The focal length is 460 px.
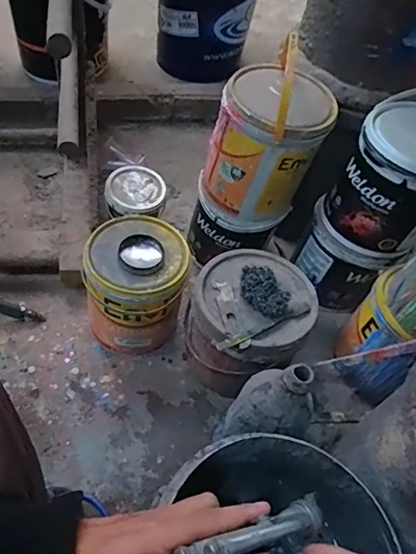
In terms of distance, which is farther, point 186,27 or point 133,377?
point 186,27

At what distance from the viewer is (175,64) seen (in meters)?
1.47

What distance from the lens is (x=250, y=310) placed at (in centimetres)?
74.2

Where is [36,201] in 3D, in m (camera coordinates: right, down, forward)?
(-0.430, -0.187, 1.092)

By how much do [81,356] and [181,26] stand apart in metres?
1.04

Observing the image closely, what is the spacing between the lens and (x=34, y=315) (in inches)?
34.75

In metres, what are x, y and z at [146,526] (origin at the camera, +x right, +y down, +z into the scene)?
(-0.044, 0.175, 0.316)

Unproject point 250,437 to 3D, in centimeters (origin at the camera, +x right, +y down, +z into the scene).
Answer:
(4.7, 19.2, 56.0)

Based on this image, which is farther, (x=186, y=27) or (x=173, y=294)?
(x=186, y=27)

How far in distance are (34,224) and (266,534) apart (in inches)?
35.60

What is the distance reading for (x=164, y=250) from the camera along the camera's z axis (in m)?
0.78

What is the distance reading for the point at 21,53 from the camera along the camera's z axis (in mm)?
1462

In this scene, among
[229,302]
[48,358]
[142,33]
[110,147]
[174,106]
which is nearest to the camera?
[229,302]

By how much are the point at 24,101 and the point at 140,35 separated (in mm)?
527

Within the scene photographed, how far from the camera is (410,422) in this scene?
0.51 metres

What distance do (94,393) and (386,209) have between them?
58.5 centimetres

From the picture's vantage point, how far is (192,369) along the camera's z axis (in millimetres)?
870

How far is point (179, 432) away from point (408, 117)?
25.51 inches

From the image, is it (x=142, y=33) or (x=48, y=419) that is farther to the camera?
(x=142, y=33)

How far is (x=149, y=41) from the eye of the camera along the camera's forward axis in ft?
5.25

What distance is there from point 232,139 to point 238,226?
0.18 metres

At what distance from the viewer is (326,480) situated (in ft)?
1.91

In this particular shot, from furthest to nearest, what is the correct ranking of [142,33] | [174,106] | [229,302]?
[142,33] > [174,106] > [229,302]
